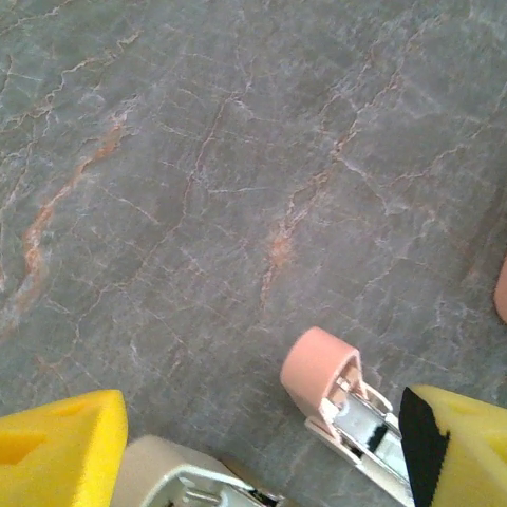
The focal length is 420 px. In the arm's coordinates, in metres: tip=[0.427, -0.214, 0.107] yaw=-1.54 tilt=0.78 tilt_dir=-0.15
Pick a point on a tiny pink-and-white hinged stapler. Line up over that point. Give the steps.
Tiny pink-and-white hinged stapler: pixel (354, 419)
Spot straight below the gripper: (228, 399)
Gap right in the picture ≈ 0.049 m
Gap up in the picture ≈ -0.008 m
Picture right, in the arm's axes = (cos(yaw), sin(yaw)) = (cos(-1.54), sin(-1.54)) = (0.031, -1.000)
Picture up, in the arm's axes = (-sin(yaw), cos(yaw)) = (1.000, 0.031)
Move = gap right * picture right + gap up * picture up = 0.049 * (0.031, -1.000) + (-0.008) * (1.000, 0.031) = (-0.006, -0.049) m
Target = tip + move = (0.427, -0.214) + (-0.006, -0.049) = (0.421, -0.263) m
Distance to move = sqrt((-0.006)^2 + (-0.049)^2) = 0.049 m
Lined up already (within 0.02 m)? 0.049 >= 0.02, so no
